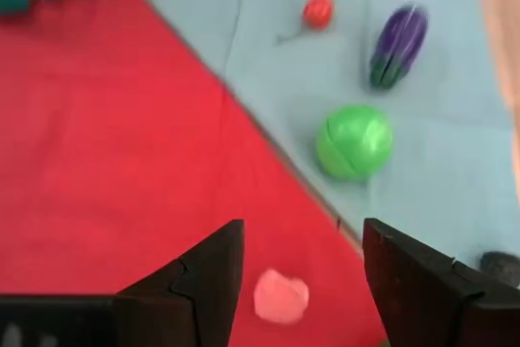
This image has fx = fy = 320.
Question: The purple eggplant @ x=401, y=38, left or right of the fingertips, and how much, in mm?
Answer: Roughly 92 millimetres right for the purple eggplant @ x=401, y=38.

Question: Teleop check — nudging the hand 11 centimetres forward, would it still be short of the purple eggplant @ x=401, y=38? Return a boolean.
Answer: True

